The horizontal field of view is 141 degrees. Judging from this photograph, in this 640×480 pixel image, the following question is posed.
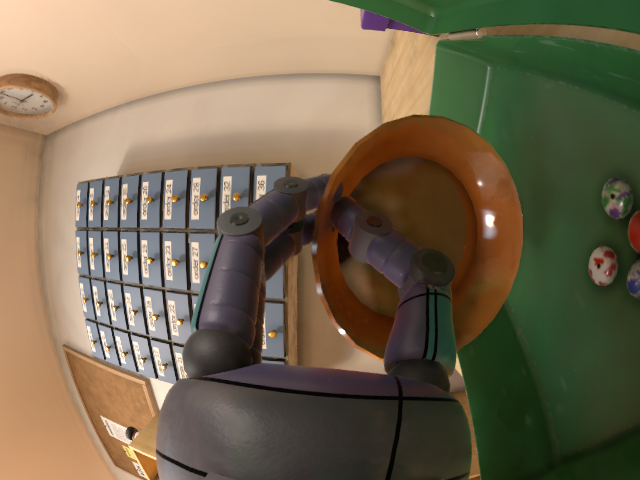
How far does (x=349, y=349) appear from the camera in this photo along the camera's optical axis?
2.289 feet

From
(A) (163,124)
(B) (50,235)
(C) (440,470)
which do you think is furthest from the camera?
(B) (50,235)

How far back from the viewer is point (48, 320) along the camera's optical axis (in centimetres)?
76.5

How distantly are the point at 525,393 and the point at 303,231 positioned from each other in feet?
0.51

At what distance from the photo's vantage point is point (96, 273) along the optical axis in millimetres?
543

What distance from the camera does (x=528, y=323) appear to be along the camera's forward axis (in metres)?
0.12

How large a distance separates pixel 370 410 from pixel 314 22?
630mm

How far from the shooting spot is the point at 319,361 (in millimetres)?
704

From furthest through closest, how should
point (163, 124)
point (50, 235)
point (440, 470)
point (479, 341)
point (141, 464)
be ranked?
point (50, 235)
point (163, 124)
point (141, 464)
point (479, 341)
point (440, 470)

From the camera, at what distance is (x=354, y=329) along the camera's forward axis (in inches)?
3.61

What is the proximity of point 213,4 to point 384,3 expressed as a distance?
439mm

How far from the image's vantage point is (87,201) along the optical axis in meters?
0.53

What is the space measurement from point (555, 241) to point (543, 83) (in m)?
0.10

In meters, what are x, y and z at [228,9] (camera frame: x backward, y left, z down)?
(-0.359, 0.186, -0.468)

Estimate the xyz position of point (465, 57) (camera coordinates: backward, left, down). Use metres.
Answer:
(-0.149, -0.116, -0.146)

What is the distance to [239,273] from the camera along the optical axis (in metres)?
0.05

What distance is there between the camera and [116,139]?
2.254ft

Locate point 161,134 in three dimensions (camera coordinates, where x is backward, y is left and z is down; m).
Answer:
(-0.679, 0.506, -0.337)

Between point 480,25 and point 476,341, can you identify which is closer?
point 480,25

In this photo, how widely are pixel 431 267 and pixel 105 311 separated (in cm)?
82.9

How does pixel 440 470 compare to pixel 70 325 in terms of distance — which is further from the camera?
pixel 70 325

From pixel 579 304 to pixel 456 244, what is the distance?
0.08 meters

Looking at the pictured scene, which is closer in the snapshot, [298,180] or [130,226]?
[298,180]
